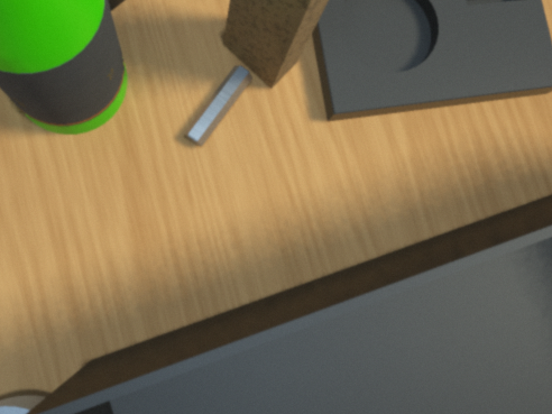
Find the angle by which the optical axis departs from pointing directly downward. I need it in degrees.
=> 11
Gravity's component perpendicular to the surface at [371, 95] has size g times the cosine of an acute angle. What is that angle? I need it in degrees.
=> 0
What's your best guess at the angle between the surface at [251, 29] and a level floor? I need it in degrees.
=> 90
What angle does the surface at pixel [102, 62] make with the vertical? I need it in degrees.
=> 0
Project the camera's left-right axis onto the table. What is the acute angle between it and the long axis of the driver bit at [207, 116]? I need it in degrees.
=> 55
